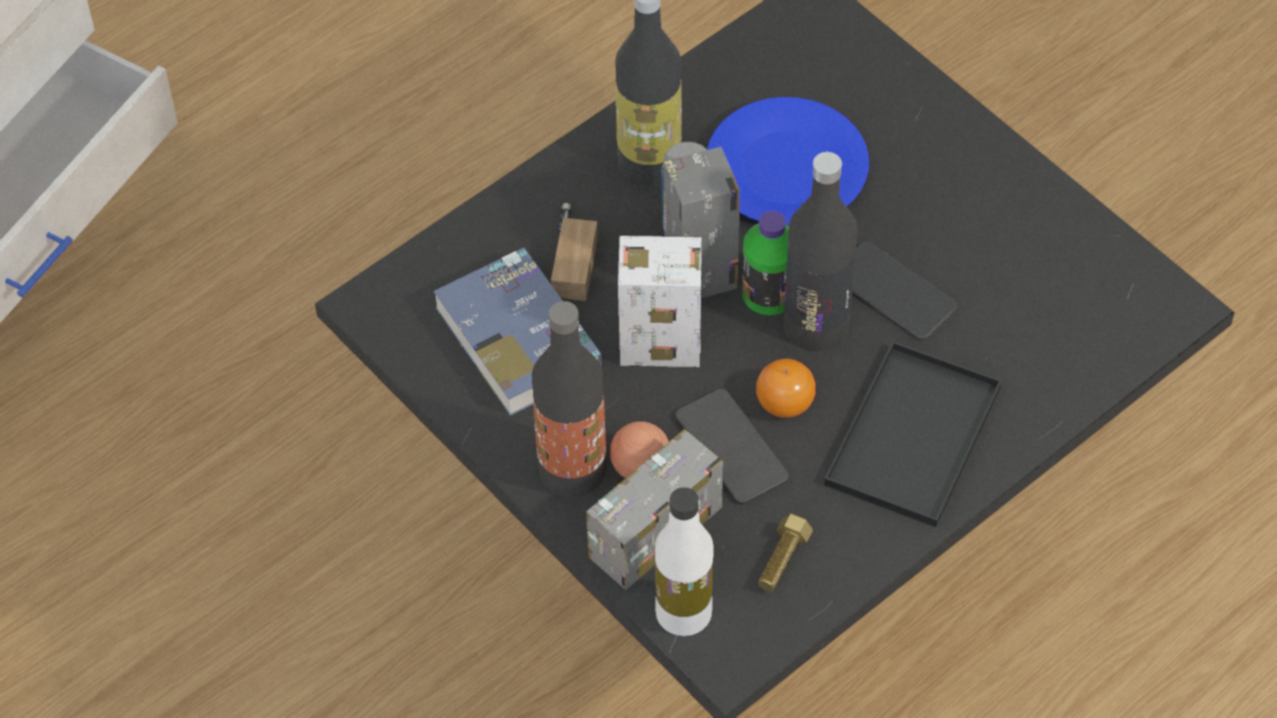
distance from camera to the bolt @ (784, 549): 3.15 m.
camera-to-bottle @ (683, 567) distance: 3.00 m.
the plate @ (786, 153) camera distance: 3.48 m.
the spot at (1213, 539) vs the spot at (759, 382) nearer: The spot at (759, 382).
distance between the block @ (575, 258) and the bottle @ (683, 567): 0.51 m.
farther object (the spot at (29, 488) | the block @ (575, 258)): The spot at (29, 488).
3D distance between the plate @ (786, 153) and the bolt @ (784, 549): 0.57 m.
the spot at (783, 395) z distance from camera: 3.23 m.
